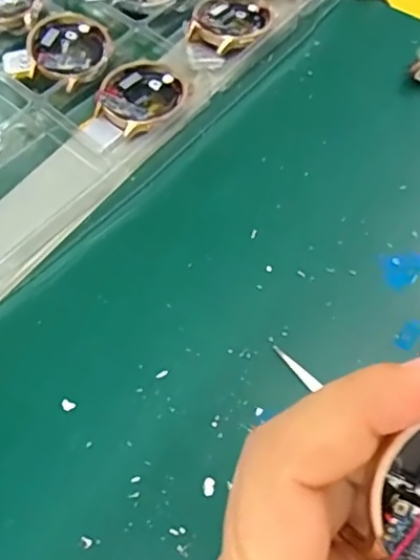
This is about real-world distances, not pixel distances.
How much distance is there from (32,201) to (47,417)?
0.110 meters

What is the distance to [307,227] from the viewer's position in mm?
275

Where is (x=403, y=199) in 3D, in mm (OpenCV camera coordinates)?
(92, -38, 280)

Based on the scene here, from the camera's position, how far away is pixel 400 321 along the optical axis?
0.251 meters

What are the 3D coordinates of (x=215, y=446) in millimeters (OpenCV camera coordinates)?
(2, 66, 230)

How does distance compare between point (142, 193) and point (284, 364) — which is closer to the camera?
point (284, 364)

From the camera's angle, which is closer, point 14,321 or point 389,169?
point 14,321

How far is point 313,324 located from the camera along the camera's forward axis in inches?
9.92

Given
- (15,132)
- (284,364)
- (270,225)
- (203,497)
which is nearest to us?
(203,497)

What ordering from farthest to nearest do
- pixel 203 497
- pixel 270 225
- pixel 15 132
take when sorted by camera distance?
pixel 15 132 → pixel 270 225 → pixel 203 497

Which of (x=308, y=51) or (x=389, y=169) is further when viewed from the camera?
(x=308, y=51)

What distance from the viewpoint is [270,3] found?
343 mm

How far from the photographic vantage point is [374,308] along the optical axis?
254mm

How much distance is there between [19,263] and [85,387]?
0.226 feet

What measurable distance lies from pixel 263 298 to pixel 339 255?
0.041 m

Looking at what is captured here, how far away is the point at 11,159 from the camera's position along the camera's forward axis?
300mm

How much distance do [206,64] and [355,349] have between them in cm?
17.1

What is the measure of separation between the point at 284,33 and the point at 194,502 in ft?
0.823

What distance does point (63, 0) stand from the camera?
1.133ft

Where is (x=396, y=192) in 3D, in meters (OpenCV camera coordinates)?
(0.089, -0.042, 0.282)

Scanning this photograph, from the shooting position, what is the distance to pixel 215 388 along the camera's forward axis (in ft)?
0.793

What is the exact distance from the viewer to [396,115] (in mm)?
301

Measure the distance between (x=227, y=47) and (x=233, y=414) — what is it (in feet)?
0.643
